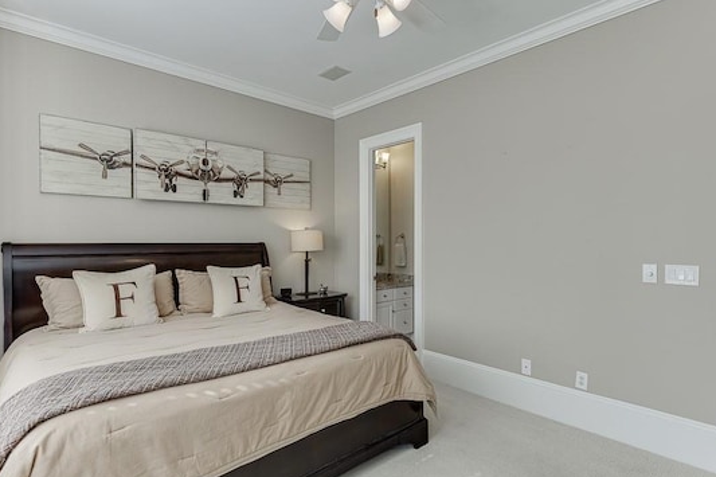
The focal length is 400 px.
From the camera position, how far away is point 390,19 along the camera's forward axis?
88.1 inches

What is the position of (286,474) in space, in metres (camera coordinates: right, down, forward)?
(-0.35, 1.16, 1.97)

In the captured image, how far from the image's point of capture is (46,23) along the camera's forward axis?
10.0 ft

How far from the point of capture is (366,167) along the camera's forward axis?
14.9 feet

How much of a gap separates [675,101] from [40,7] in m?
4.21

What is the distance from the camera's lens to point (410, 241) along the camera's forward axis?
5748 mm

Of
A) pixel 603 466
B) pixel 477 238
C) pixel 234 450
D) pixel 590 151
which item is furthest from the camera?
pixel 477 238

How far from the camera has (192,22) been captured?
300 centimetres

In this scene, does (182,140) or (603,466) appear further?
(182,140)

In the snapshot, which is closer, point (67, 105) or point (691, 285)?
point (691, 285)

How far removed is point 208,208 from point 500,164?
2.71 metres

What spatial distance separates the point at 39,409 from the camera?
147cm

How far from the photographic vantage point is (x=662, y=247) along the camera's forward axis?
2450 mm

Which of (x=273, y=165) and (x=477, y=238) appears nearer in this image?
(x=477, y=238)

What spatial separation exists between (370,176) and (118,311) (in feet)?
8.97

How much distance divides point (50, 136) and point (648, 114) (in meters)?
4.19

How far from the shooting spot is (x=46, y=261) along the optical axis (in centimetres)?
303

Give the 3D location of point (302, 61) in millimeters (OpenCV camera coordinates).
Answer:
(-482, -1563, 3601)

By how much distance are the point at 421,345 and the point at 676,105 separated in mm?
2760

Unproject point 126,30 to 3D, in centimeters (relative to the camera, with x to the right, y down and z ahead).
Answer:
(-174, -157, 313)

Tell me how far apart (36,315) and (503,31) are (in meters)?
4.01

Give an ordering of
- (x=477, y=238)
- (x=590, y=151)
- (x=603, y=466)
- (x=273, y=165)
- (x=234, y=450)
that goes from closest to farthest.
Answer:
(x=234, y=450) → (x=603, y=466) → (x=590, y=151) → (x=477, y=238) → (x=273, y=165)

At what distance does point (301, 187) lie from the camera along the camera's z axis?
461 centimetres
